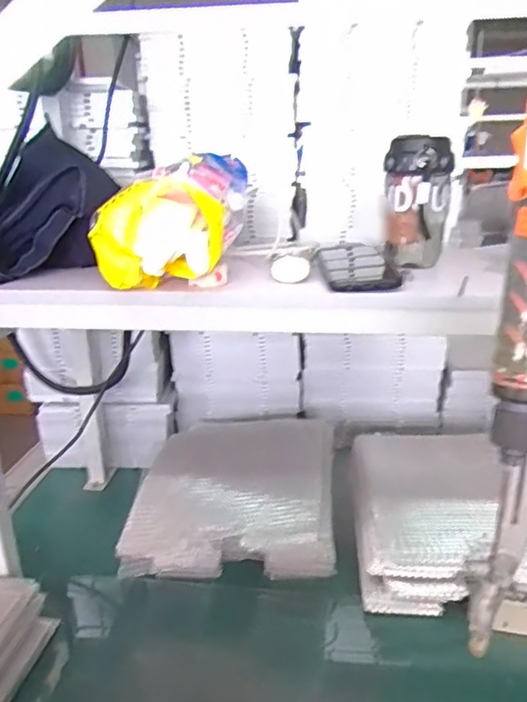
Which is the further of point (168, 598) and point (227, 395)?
point (227, 395)

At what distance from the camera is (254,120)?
0.941 meters

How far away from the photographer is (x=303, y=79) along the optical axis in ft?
3.023

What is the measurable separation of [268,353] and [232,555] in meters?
0.393

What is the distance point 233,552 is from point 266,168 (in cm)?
64.4

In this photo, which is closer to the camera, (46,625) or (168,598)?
(46,625)

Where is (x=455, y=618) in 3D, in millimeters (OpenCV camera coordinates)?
(262, 366, 757)

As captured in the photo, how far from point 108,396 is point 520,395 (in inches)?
33.19

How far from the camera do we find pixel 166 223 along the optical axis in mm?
573

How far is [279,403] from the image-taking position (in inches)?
44.72

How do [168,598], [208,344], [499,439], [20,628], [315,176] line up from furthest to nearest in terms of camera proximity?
[208,344] > [315,176] > [168,598] > [20,628] > [499,439]

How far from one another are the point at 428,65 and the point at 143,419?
2.652ft

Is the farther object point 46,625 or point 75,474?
point 75,474

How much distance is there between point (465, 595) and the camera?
0.744m

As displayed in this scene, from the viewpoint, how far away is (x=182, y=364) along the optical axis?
112.4cm

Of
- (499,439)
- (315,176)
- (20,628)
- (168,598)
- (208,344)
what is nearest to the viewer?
(499,439)

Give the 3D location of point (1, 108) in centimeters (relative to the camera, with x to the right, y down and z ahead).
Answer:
(-42.0, -39.0, 88.9)

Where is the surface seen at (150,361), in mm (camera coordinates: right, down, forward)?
(-212, 20, 1041)

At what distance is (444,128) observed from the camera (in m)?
0.936

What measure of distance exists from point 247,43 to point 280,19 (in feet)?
0.224

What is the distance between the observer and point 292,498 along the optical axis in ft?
2.502

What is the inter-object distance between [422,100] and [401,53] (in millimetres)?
83

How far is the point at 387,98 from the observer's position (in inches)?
36.72
